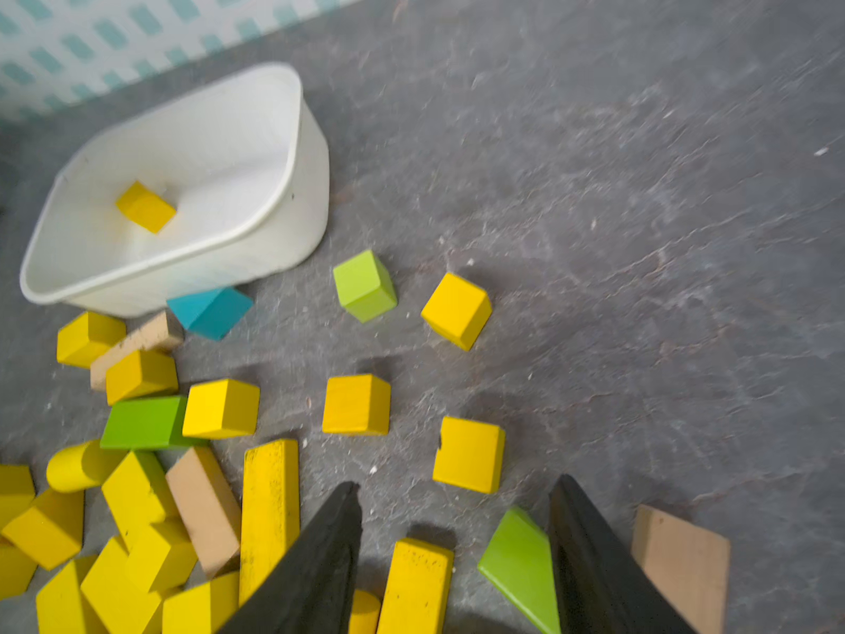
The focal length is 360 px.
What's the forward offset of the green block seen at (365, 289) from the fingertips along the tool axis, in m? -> It's 0.152m.
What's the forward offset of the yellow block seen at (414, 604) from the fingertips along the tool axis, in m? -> It's 0.033m.
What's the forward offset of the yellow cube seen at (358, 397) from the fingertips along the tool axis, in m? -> It's 0.102m.
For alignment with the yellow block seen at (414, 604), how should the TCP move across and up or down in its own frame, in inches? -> You'd move 0.7in left and 4.5in down.
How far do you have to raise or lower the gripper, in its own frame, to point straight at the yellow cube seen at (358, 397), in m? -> The gripper should go 0.050m down.
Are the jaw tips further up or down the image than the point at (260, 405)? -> The jaw tips are further down in the image.
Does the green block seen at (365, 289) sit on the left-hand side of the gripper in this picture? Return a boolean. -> True
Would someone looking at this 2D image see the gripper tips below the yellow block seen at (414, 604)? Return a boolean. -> False.
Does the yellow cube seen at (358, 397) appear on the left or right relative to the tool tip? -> My answer: left.
